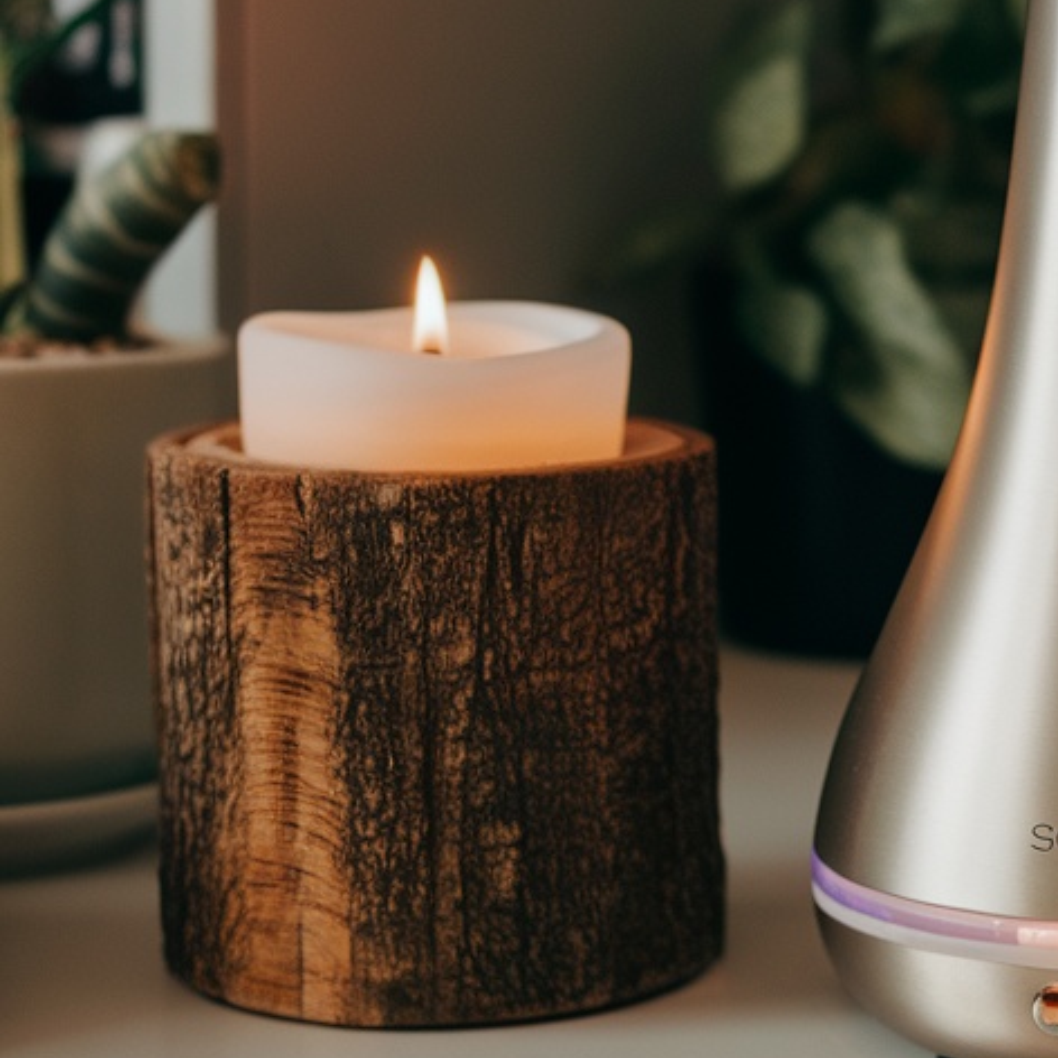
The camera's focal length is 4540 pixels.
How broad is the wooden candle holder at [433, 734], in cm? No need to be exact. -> The estimated width of the wooden candle holder at [433, 734] is 10cm.
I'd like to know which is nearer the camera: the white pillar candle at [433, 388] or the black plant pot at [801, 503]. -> Of the white pillar candle at [433, 388] and the black plant pot at [801, 503], the camera is closer to the white pillar candle.
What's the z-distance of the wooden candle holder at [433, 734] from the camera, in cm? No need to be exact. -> The camera is separated from the wooden candle holder at [433, 734] by 70cm.
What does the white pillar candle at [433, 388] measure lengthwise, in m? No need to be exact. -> Measured end to end, the white pillar candle at [433, 388] is approximately 0.06m.
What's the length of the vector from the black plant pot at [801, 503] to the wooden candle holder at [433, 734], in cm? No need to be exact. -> The direct distance between the black plant pot at [801, 503] and the wooden candle holder at [433, 734] works out to 26cm.
